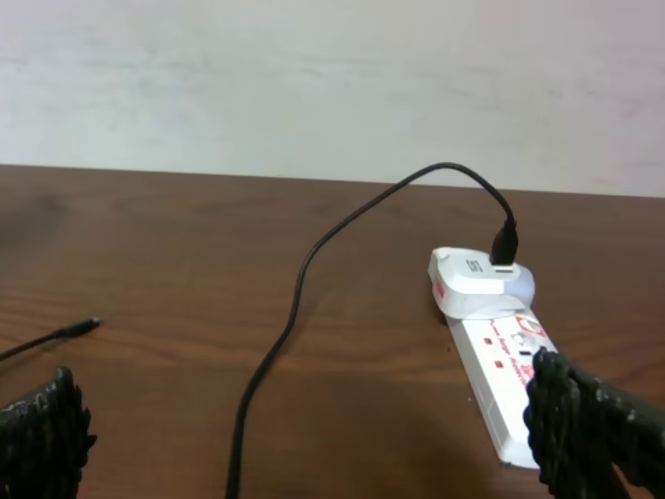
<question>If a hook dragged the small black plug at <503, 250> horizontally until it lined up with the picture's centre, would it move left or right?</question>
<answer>Left</answer>
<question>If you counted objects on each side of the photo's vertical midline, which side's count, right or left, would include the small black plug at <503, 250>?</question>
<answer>Right</answer>
